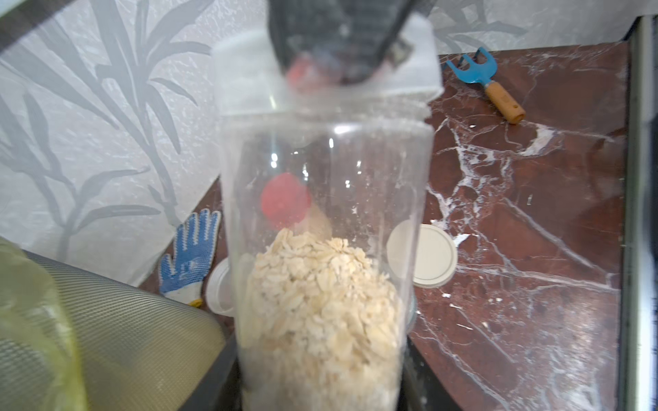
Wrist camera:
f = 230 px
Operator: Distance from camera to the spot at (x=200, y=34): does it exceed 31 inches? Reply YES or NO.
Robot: NO.
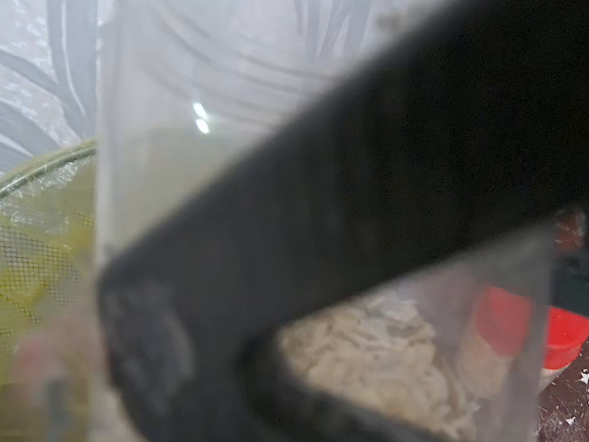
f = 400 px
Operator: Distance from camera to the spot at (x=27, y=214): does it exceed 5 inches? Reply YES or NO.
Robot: YES.
